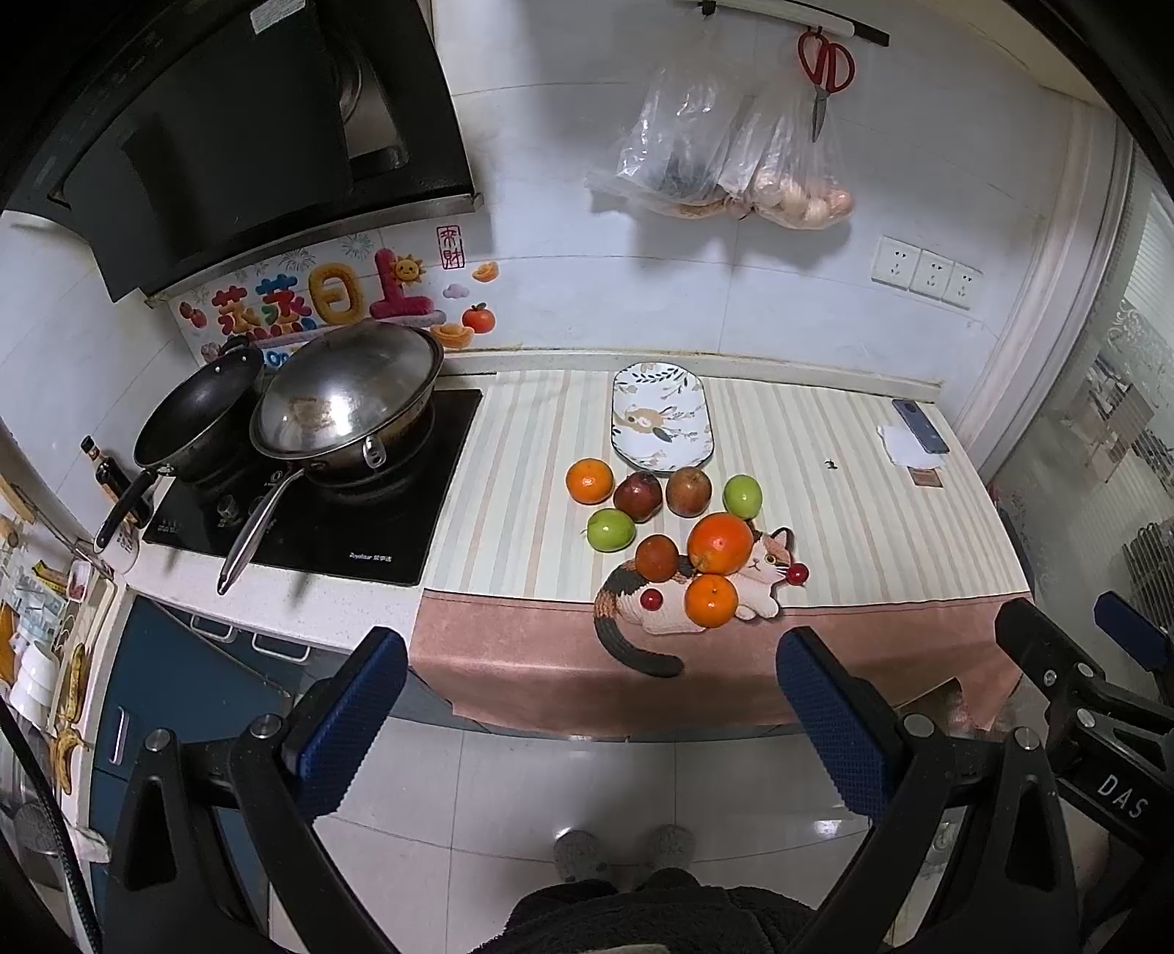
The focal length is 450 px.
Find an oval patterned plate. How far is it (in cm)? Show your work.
Pixel: (662, 432)
Endpoints: (613, 417), (709, 417)
Size in the image = 709 - 613 = 96 px
Physical size ≈ 15.9 cm
Depth = focal length * physical size / size in the image = 450 * 15.9 / 96 = 74.5 cm
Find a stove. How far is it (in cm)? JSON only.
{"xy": [368, 531], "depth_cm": 59.3}
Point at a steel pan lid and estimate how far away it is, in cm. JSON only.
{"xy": [365, 372], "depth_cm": 54.6}
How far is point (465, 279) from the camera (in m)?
0.691
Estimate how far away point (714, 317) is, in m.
0.730
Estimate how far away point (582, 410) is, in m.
0.756
